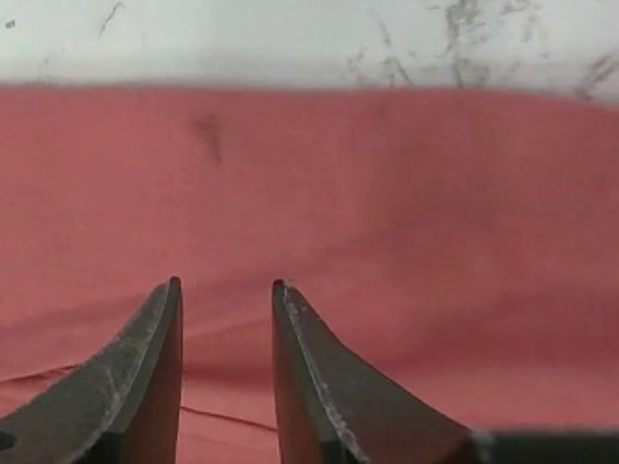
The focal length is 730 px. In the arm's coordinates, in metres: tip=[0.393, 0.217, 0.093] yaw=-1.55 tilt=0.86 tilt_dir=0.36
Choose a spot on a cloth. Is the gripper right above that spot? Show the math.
Cloth: pixel (536, 259)
Spot straight below the gripper: (317, 252)
Gap right in the image ≈ 0.062 m
Gap up in the image ≈ 0.001 m
Image right, in the arm's axes = (cos(yaw), sin(yaw)) = (cos(-1.55), sin(-1.55)) = (0.021, -1.000)
Image up, in the arm's axes = (-sin(yaw), cos(yaw)) = (1.000, 0.021)
Move = gap right × image right + gap up × image up = 0.062 × (0.021, -1.000) + 0.001 × (1.000, 0.021) = (0.002, -0.062) m
Goal = tip + move = (0.393, 0.217) + (0.002, -0.062) = (0.395, 0.155) m
Distance to move = √(0.002² + (-0.062)²) = 0.062 m
Lined up (within 0.02 m)? 0.062 ≥ 0.02, so no
